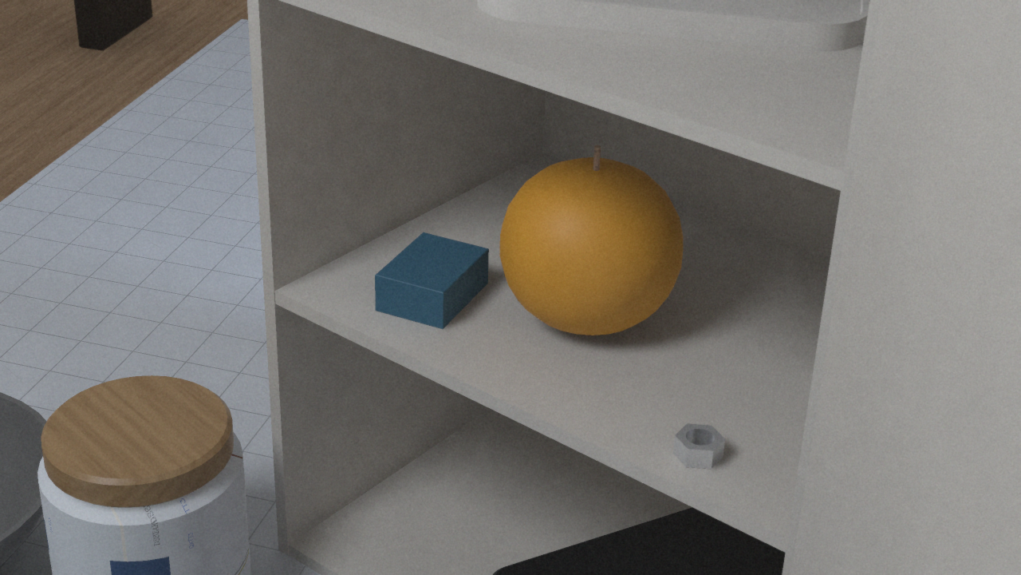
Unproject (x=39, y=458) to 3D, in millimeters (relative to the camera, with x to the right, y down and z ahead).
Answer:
(-226, 82, 744)

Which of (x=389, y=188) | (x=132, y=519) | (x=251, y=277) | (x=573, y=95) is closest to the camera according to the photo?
(x=573, y=95)

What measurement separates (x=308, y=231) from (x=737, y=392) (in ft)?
0.652

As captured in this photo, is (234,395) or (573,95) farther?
(234,395)

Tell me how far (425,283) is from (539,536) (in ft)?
0.557

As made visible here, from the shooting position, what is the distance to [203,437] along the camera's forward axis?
26.13 inches

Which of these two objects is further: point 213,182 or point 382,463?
point 213,182

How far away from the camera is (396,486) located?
2.560ft

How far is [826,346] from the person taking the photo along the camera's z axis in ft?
1.611

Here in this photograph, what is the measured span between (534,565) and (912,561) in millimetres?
344

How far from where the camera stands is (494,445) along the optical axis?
0.813 meters

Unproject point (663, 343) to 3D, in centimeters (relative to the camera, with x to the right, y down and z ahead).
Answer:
(6.3, 2.3, 64.1)

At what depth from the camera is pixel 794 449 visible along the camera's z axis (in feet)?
1.902

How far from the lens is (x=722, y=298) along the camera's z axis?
67.5 cm

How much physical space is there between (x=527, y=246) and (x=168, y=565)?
20.7cm

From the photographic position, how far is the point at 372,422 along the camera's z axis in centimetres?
76.0

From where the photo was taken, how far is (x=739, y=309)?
2.189 ft
